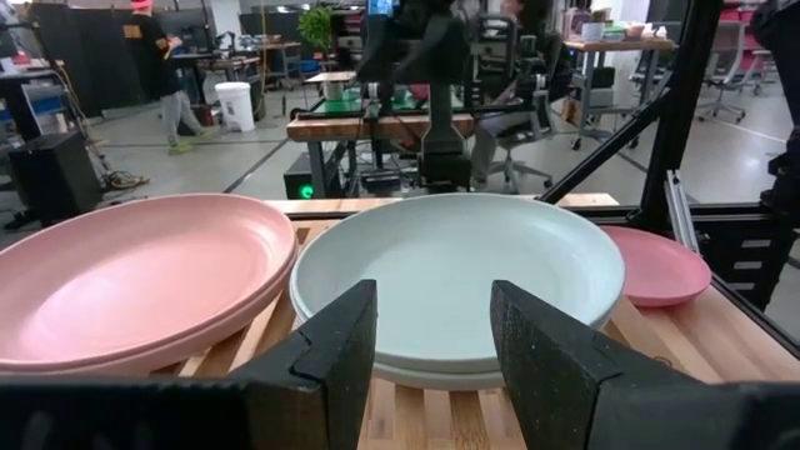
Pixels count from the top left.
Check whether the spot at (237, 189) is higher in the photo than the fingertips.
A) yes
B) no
A
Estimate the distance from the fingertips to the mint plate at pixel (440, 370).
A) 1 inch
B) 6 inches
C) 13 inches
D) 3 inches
D
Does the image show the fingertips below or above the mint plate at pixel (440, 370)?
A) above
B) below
A
